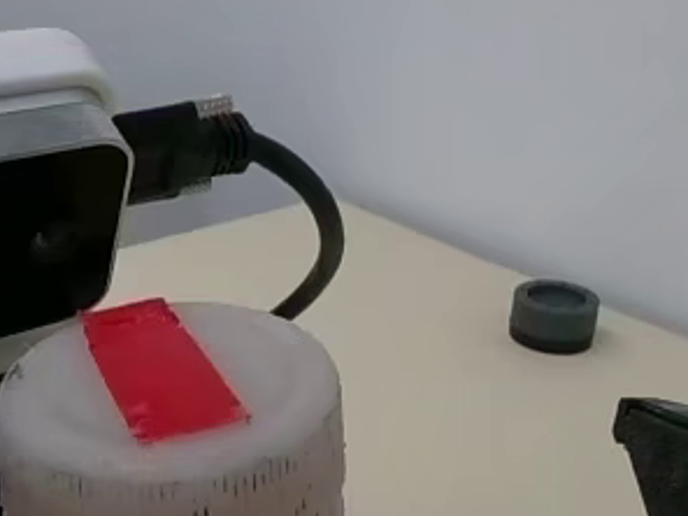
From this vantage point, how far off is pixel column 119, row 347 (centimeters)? 9.9 cm
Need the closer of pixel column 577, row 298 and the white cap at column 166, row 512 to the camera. the white cap at column 166, row 512
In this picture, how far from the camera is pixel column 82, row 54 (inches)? 5.5 in
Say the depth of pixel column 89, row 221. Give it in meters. 0.137 m
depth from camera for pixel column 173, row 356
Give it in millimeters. 98 mm
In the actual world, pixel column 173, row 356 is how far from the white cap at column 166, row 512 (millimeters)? 21 mm
